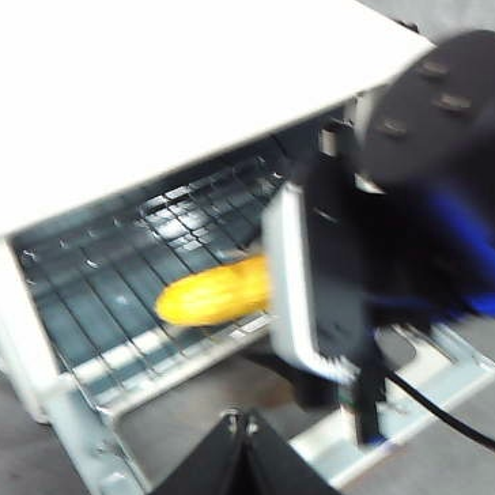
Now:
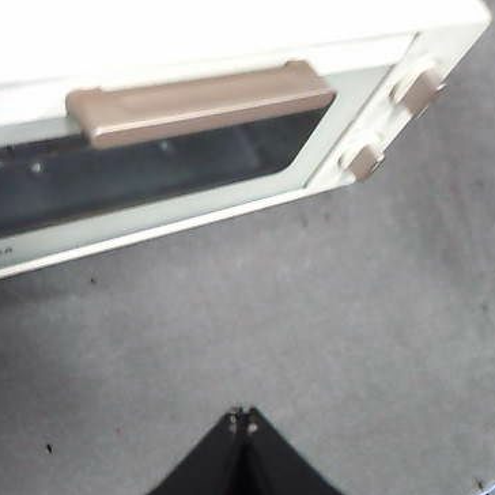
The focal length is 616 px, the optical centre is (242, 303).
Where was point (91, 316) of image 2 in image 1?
[192, 407]
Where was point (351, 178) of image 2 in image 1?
hidden
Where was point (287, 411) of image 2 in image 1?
[392, 451]
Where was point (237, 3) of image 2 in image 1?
[224, 112]
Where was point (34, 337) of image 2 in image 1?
[147, 436]
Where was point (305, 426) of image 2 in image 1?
[414, 461]
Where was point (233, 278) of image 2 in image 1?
hidden
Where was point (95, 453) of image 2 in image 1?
out of view
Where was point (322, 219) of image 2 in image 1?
hidden
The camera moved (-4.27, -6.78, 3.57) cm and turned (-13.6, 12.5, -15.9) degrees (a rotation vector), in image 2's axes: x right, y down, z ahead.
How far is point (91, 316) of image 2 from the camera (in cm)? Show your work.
Match in image 1: (192, 407)
Lens distortion: small
With the camera's turn undone = (192, 407) rotated by (13.6, -12.5, 15.9) degrees = (47, 225)
Shift in y = 225 − 316 = -91 px
Pixels from centre = 225 − 303 = -78 px
Depth = (focal length × move down − pixels from centre × move ahead) ÷ shift = (616 × (-6.78) − (-78) × 3.57) ÷ (-91) = (-4176.48 − (-278.46)) ÷ (-91) = -3898.02 ÷ (-91) = 42.8 cm
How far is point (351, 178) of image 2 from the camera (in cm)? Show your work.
Match in image 1: hidden, so can't triangulate
Depth ≈ 52.1 cm
